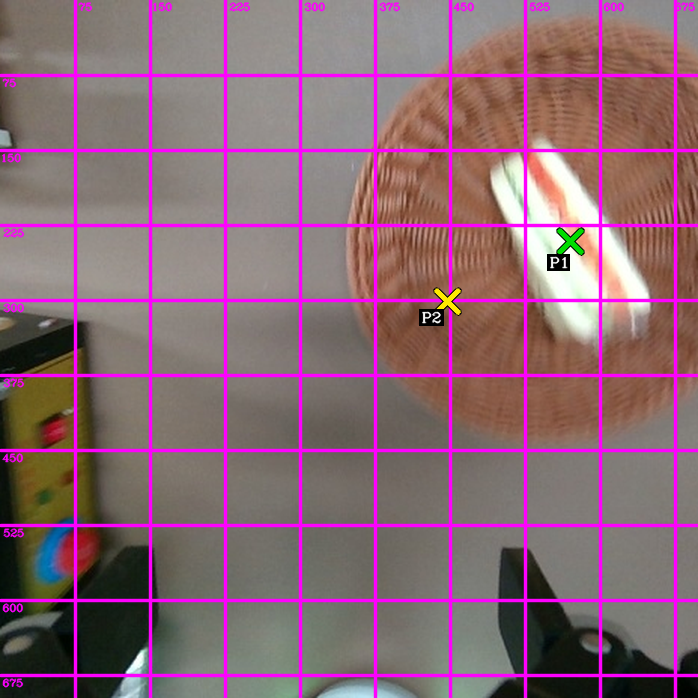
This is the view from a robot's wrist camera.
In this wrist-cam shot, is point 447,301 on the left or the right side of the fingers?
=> right
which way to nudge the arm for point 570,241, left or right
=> right
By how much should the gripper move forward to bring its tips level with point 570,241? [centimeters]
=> 22.6 cm
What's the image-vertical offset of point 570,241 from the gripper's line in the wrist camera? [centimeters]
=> up by 9.7 cm
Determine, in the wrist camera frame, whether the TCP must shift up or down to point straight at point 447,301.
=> up
